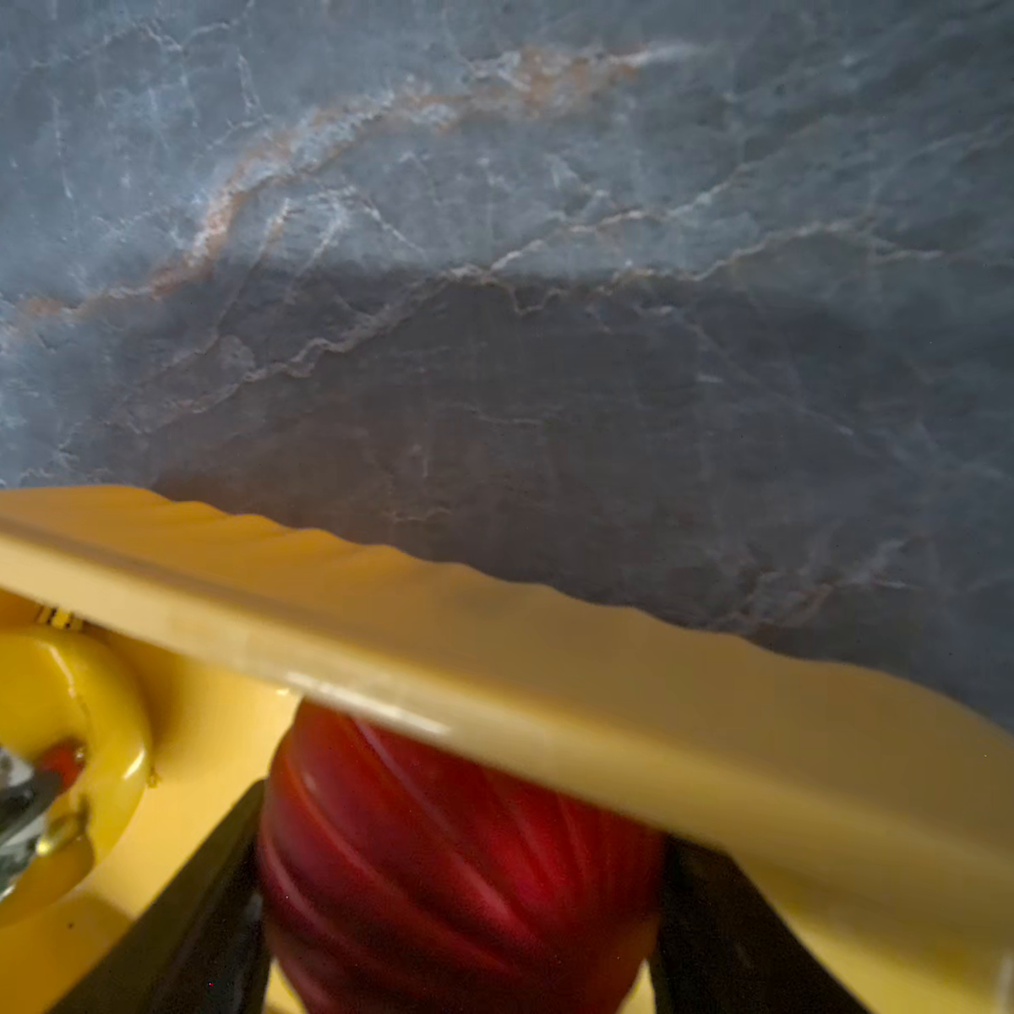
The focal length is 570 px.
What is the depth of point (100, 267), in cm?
14.0
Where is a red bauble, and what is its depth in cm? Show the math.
Position in the image: (458, 892)
Endpoints: (259, 839), (635, 977)
Span in pixels = √((635 - 259)² + (977 - 839)²) = 401 px
True span ≈ 4.7 cm
Depth = focal length × true span / span in pixels = 570 × 4.7 / 401 = 6.7 cm
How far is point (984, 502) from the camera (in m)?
0.09
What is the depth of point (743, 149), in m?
0.09
